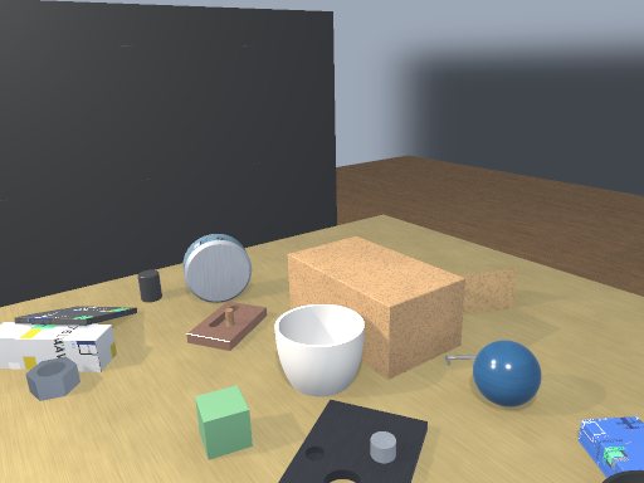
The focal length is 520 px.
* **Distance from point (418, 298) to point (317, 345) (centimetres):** 11 centimetres
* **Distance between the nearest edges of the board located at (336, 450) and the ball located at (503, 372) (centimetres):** 6 centimetres
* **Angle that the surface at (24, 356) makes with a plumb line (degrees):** 0°
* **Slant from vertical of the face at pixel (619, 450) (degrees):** 89°
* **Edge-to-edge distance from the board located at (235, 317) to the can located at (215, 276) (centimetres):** 2 centimetres
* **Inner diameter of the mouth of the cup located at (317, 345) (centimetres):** 8 centimetres
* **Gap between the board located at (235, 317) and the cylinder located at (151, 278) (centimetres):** 10 centimetres
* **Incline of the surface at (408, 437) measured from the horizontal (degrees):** 0°
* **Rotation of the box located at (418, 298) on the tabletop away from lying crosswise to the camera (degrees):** 55°
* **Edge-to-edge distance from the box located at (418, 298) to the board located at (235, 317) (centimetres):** 3 centimetres
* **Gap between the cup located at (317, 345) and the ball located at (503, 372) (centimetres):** 10 centimetres
